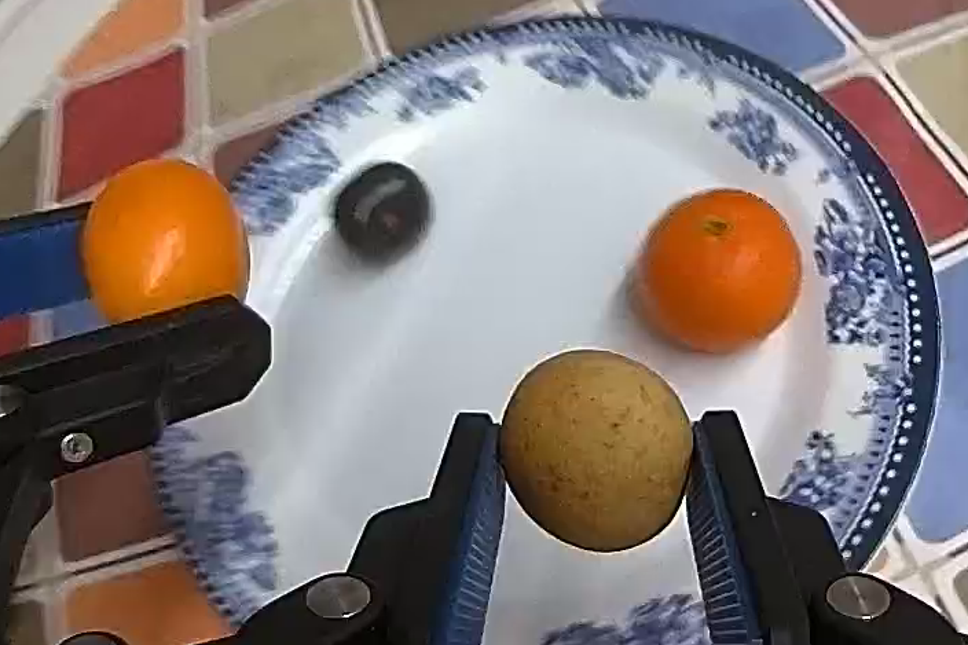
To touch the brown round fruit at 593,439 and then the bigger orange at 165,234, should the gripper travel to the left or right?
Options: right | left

left

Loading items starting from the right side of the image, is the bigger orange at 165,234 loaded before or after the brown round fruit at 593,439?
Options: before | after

after

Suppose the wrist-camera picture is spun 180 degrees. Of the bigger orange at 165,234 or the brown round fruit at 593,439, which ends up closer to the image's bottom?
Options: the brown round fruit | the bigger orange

the bigger orange

